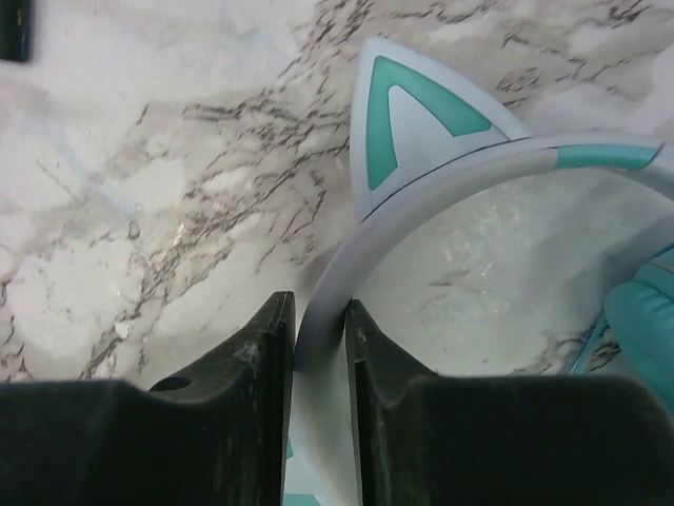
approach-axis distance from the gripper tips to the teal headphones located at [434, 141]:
3.5 cm
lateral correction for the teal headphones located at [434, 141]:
Right
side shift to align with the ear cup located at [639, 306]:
10.5 cm right
